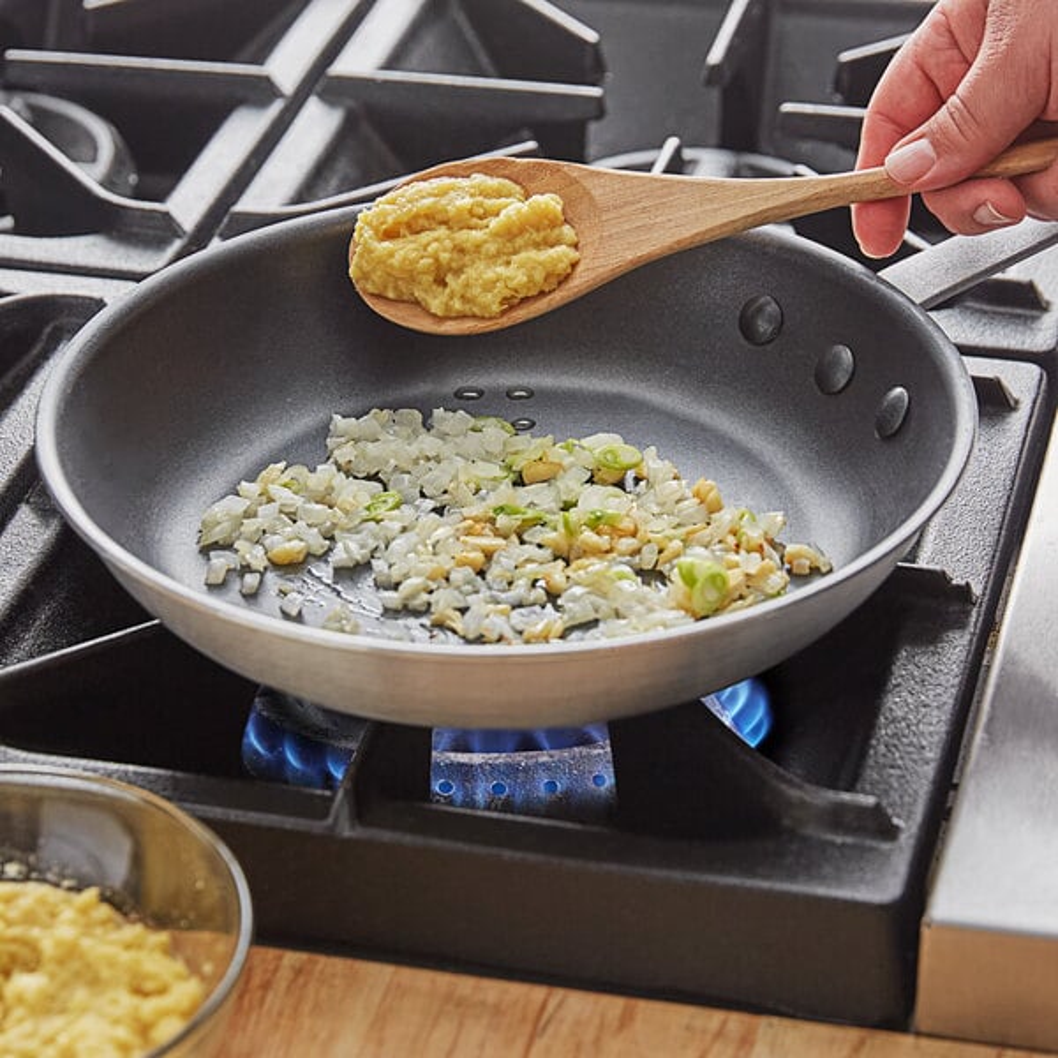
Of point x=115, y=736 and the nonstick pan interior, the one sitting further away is the nonstick pan interior.
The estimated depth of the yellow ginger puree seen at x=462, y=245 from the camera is 0.73 m.
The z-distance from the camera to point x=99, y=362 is 0.71 m.
